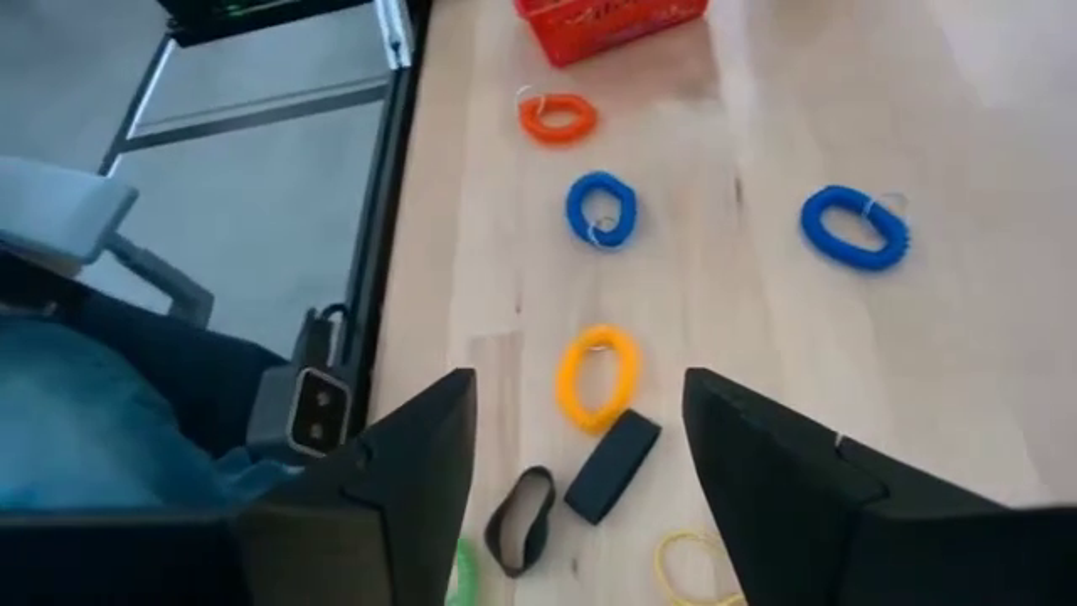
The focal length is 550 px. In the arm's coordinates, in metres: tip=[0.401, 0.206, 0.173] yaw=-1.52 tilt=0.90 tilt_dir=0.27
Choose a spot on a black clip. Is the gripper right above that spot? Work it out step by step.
Black clip: pixel (613, 463)
Where the gripper would land: (658, 518)
Error right in the image ~ -0.019 m
Error up in the image ~ 0.025 m
Image right, in the arm's axes = (cos(yaw), sin(yaw)) = (cos(-1.52), sin(-1.52)) = (0.051, -0.999)
Image up, in the arm's axes = (-sin(yaw), cos(yaw)) = (0.999, 0.051)
Move = error right * image right + error up * image up = -0.019 * (0.051, -0.999) + 0.025 * (0.999, 0.051) = (0.024, 0.020) m
New position = tip + move = (0.401, 0.206) + (0.024, 0.020) = (0.425, 0.226) m
Length of the move = sqrt(0.024**2 + 0.020**2) = 0.031 m
Lined up (within 0.02 m)? 0.031 >= 0.02, so no
